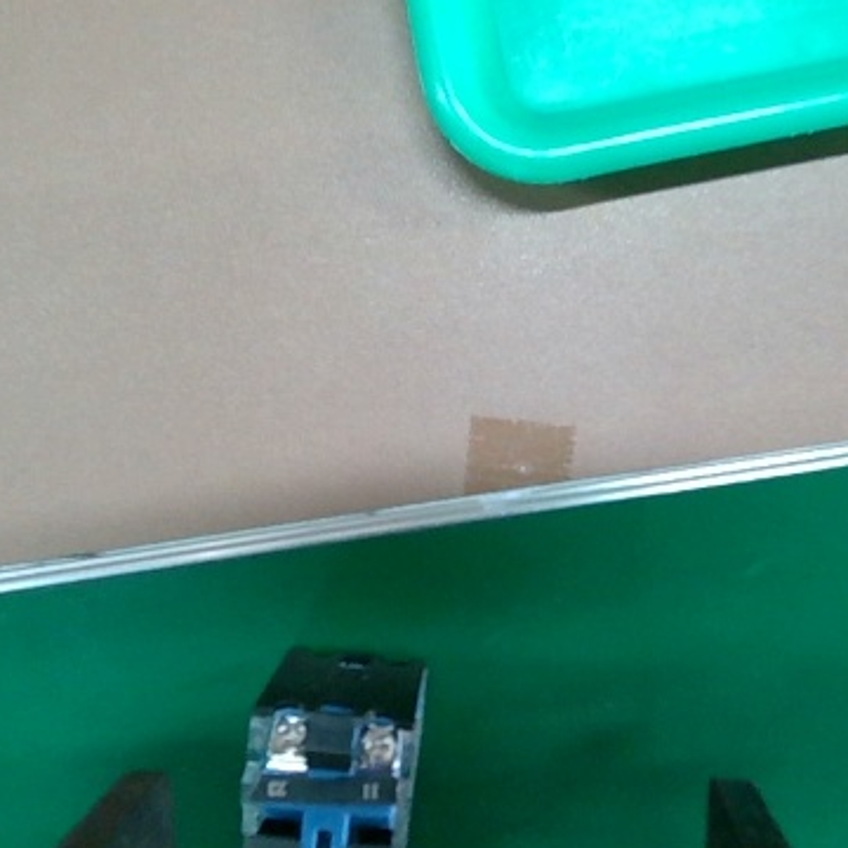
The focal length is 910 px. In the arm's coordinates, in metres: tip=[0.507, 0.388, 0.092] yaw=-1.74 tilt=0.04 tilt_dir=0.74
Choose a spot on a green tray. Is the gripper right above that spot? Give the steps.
Green tray: pixel (599, 36)
Spot straight below the gripper: (458, 743)
Offset right in the picture ~ 0.034 m
Offset up in the picture ~ 0.167 m
Picture right, in the arm's axes = (cos(yaw), sin(yaw)) = (cos(-1.74), sin(-1.74)) = (-0.168, -0.986)
Picture up, in the arm's axes = (-sin(yaw), cos(yaw)) = (0.986, -0.168)
Move = offset right * picture right + offset up * picture up = 0.034 * (-0.168, -0.986) + 0.167 * (0.986, -0.168) = (0.159, -0.062) m
Goal = tip + move = (0.507, 0.388) + (0.159, -0.062) = (0.666, 0.326) m
Distance to move = sqrt(0.159**2 + (-0.062)**2) = 0.171 m
Lined up (within 0.02 m)? 0.171 >= 0.02, so no
